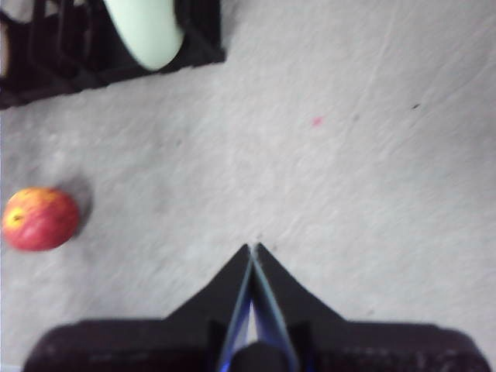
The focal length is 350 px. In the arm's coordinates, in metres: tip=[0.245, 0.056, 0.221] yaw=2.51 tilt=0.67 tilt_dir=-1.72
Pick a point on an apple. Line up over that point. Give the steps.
Apple: pixel (41, 219)
Spot straight below the gripper: (329, 258)
Gap right in the image ~ -0.301 m
Gap up in the image ~ 0.037 m
Image right, in the arm's axes = (cos(yaw), sin(yaw)) = (cos(2.51), sin(2.51)) = (-0.807, 0.590)
Image up, in the arm's axes = (-sin(yaw), cos(yaw)) = (-0.590, -0.807)
Move = gap right * image right + gap up * image up = -0.301 * (-0.807, 0.590) + 0.037 * (-0.590, -0.807) = (0.221, -0.207) m
New position = tip + move = (0.245, 0.056) + (0.221, -0.207) = (0.466, -0.151) m
Distance to move = sqrt(0.221**2 + (-0.207)**2) = 0.303 m
Already lined up (within 0.02 m)? 0.303 >= 0.02, so no
